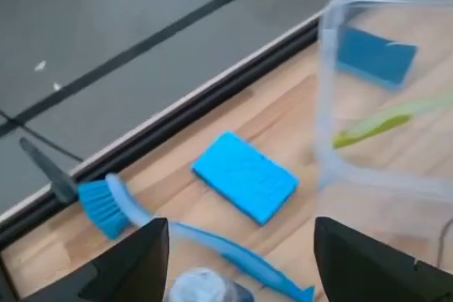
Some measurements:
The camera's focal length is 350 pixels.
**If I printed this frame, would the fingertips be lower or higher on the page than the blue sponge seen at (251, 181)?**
lower

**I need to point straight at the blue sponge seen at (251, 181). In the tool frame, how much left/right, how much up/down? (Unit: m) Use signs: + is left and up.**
-0.030, -0.079

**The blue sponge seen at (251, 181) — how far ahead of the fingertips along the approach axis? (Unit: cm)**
25.6

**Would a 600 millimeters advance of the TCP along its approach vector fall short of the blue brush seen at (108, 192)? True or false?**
false

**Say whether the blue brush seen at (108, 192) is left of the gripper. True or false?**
true

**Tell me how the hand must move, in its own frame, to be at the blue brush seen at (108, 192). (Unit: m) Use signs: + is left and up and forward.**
0.120, -0.085, 0.239

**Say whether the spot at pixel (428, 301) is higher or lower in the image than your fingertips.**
lower

